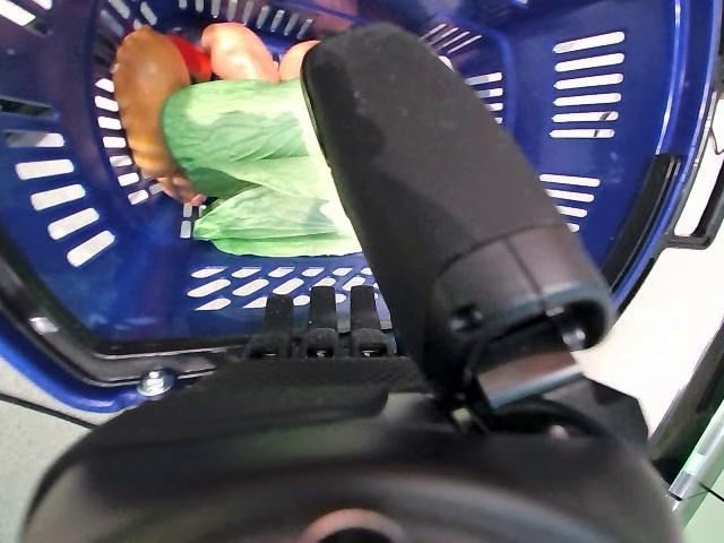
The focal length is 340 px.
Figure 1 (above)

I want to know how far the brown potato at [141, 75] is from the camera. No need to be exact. Approx. 260mm.
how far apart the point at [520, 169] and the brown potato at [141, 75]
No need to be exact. Approx. 304mm.
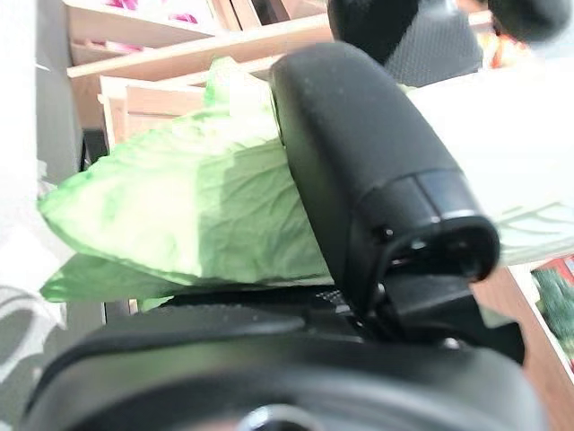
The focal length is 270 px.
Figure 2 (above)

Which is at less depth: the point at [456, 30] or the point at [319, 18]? The point at [456, 30].
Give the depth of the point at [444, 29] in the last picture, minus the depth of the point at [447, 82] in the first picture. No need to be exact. 93mm.
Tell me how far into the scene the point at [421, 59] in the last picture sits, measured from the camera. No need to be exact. Approx. 167mm.
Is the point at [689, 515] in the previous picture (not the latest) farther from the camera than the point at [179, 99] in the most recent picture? Yes.
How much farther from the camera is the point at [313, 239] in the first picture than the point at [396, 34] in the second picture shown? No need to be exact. 105mm.
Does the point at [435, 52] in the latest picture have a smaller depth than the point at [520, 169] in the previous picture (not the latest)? No.
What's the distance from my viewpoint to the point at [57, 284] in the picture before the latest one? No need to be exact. Approx. 155mm.
